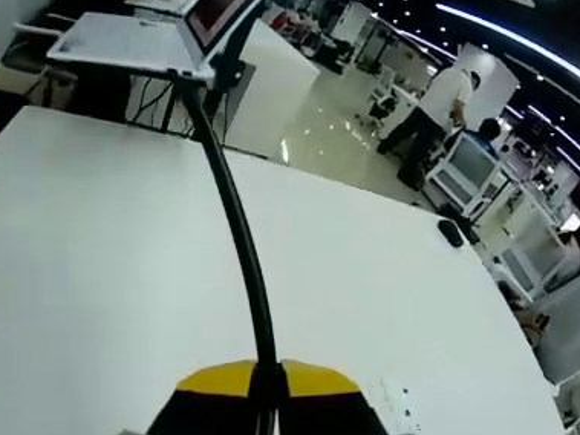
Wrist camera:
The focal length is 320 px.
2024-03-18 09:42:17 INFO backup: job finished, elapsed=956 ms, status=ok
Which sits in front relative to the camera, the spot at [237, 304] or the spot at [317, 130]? the spot at [237, 304]
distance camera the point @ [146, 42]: 0.480 m
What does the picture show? A tilted view across a large white table in an open office, with a black and yellow gripper at the bottom edge.
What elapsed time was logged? The logged elapsed time was 956 ms.
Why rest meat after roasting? Resting lets the juices settle back into the meat so it stays moist when sliced.
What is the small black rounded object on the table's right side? A computer mouse
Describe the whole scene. A mostly bare white table fills the foreground, with a black mouse near its right edge and a dark cable running up the middle. Beyond it is a busy office with desks, screens and a shiny floor. A person in a white top and dark trousers stands in the background under bright strip lights.
